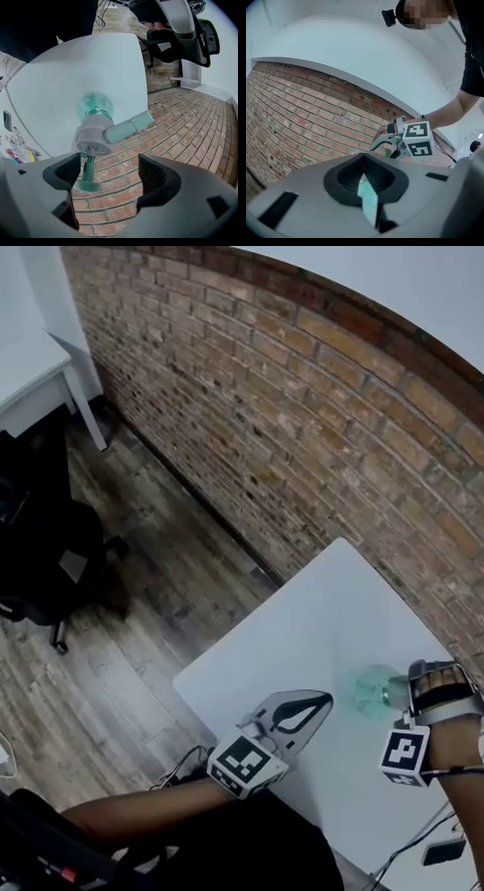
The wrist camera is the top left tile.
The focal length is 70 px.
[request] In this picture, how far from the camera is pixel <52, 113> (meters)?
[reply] 0.261
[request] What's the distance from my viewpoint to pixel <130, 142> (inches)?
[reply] 16.7
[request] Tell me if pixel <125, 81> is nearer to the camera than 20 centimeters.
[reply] nope
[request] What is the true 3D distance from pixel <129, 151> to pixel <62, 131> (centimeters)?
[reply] 39.6
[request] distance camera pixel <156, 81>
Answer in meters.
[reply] 1.277
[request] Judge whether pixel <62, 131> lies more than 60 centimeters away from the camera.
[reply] nope
